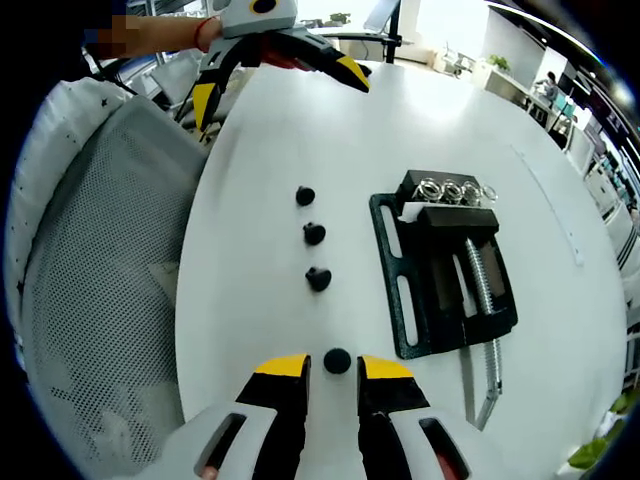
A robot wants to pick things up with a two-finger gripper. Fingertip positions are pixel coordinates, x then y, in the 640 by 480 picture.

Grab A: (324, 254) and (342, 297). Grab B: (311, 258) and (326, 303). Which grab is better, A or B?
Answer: B

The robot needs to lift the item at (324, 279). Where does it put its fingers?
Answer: [[293, 284], [345, 276]]

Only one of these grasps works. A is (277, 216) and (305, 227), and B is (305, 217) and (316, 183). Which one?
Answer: B

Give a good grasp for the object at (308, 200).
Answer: [[285, 202], [326, 196]]

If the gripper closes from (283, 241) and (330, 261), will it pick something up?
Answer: No

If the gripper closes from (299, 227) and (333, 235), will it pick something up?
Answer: Yes

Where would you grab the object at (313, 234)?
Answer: [[293, 239], [338, 233]]

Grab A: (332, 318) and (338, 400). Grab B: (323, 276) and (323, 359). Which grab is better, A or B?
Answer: A

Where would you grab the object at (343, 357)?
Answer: [[308, 360], [363, 359]]

